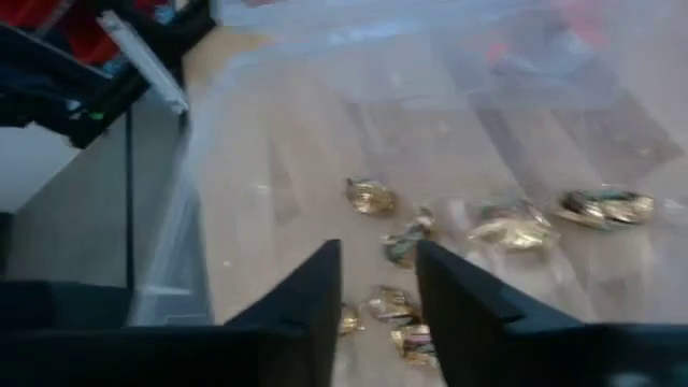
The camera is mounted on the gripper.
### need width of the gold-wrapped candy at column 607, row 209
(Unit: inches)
~1.0 in

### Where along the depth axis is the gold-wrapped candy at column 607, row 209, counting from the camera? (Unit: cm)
~21.7 cm

